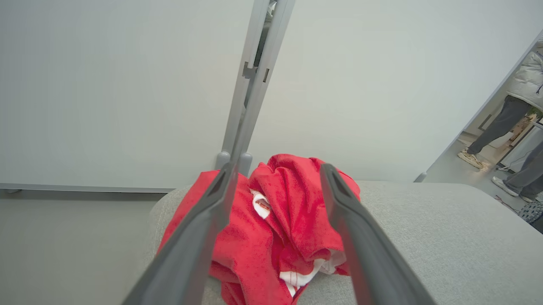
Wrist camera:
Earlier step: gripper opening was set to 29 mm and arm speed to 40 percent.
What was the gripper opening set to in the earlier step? The gripper opening was set to 29 mm.
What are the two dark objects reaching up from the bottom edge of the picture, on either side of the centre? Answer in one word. Fingers
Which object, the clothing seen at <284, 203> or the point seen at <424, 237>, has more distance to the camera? the point seen at <424, 237>
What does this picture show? A dark two-fingered gripper is positioned over a crumpled red piece of fabric lying on a grey surface.
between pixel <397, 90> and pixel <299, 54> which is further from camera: pixel <397, 90>
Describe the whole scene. A crumpled red cloth with some white parts lies on a light grey surface, with two dark gripper fingers reaching in from the bottom. Behind it are plain pale panels with a metal strip running up between them. At the right edge, the legs of people standing in the background can be seen.
